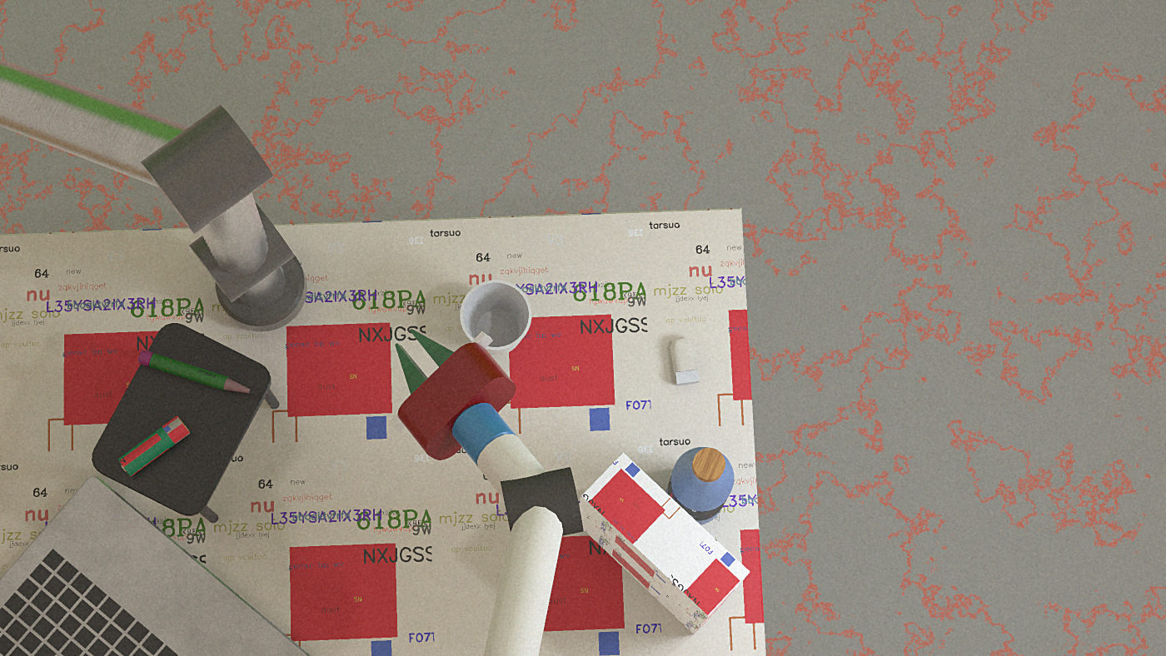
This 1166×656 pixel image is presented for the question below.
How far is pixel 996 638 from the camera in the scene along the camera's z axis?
121.42 inches

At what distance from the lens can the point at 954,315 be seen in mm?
3170

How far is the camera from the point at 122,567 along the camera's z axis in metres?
2.381

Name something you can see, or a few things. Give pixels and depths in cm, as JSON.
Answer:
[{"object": "box", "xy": [660, 543], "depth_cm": 217.7}, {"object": "cup", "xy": [496, 315], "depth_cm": 244.5}]

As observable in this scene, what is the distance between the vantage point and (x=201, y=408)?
2.290 m

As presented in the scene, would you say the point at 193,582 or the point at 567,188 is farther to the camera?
the point at 567,188

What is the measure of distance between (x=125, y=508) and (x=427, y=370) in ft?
1.102

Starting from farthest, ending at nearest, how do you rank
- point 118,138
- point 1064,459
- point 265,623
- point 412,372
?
1. point 1064,459
2. point 265,623
3. point 412,372
4. point 118,138

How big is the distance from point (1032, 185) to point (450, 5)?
2.728 feet

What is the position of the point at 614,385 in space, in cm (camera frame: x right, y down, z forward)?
(3.2, 6.0, 243.5)

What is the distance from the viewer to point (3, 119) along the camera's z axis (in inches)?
76.44

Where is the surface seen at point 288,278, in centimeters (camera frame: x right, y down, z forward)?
(-30.1, -5.1, 241.9)

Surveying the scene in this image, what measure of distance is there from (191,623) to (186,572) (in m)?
0.052

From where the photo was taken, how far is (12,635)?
2.365 meters

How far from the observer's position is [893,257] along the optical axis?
3185 mm

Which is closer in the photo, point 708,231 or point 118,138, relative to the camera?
point 118,138

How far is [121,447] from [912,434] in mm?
1229

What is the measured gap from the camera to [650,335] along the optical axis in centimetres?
244.6
